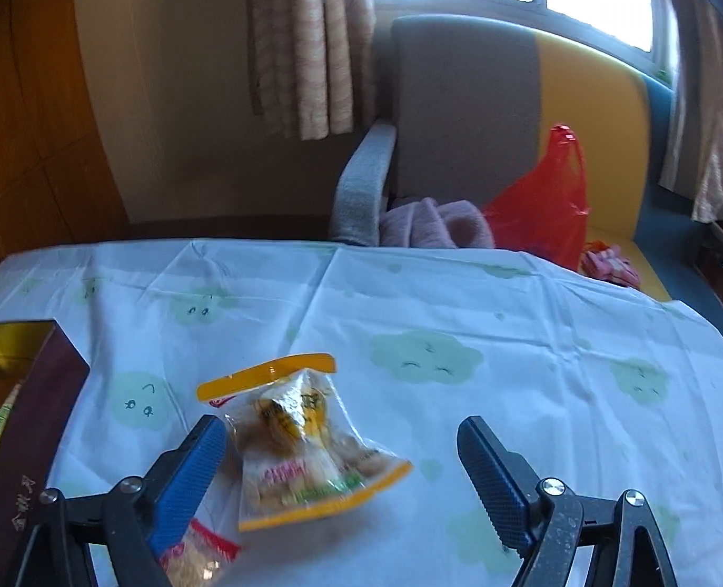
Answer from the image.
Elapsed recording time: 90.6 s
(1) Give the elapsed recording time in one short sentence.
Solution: The elapsed recording time is 90.6 seconds.
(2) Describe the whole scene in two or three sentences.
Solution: A table covered with a pale cloth printed with green cloud faces holds a clear snack packet with yellow edges, a smaller packet with red edges and part of a dark box. The two jaws of an open gripper reach in from the bottom of the view. Behind the table is a grey, yellow and blue seat with a red plastic bag and some cloth on it, near a window with curtains.
(3) How far does the spot at pixel (456, 408) lie from the point of view of this shot?
Solution: About 6.6 inches
(4) How far away from the viewer does the red plastic bag seen at (548, 198) sit?
Solution: About 16.4 inches
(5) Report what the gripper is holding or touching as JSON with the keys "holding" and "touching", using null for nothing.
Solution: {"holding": null, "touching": null}
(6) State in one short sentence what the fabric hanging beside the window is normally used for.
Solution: It is normally used to block light and give privacy.
